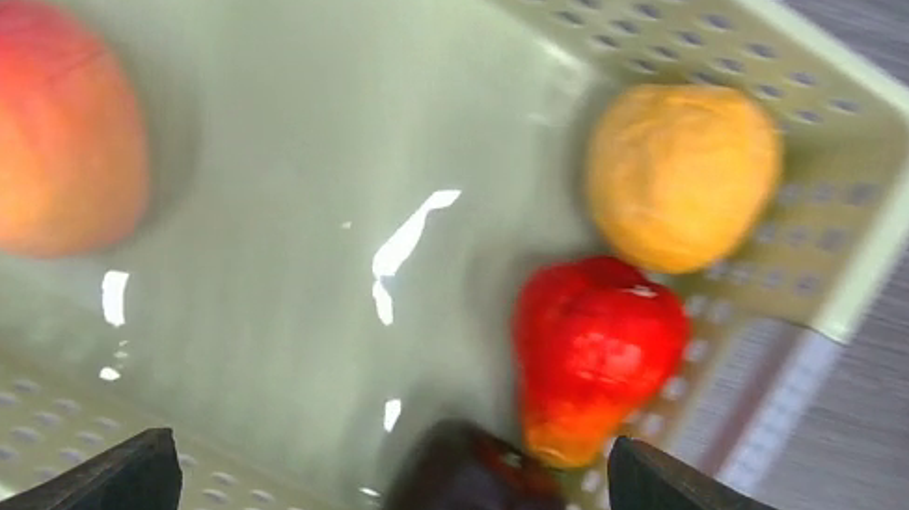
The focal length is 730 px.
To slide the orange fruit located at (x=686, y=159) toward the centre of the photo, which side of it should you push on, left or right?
Right

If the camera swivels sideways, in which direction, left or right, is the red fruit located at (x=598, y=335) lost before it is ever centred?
Left

